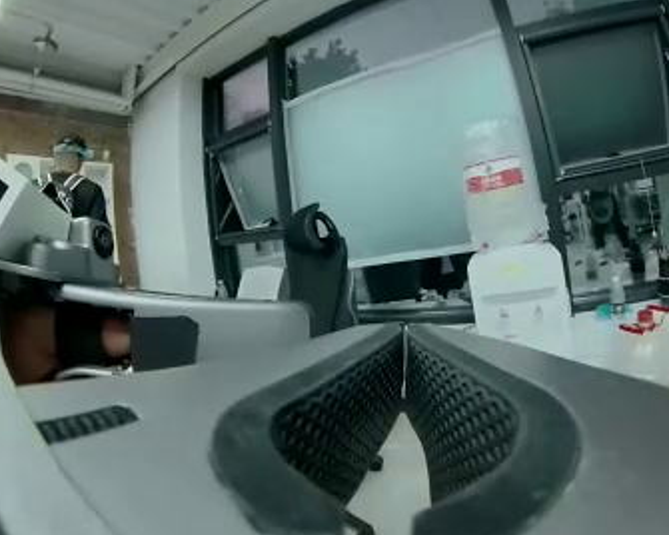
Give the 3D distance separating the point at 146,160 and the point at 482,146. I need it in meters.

around 3.12 m

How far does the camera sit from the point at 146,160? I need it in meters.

around 2.78 m

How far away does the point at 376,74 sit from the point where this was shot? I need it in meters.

around 1.65 m

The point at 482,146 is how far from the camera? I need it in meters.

around 0.83 m

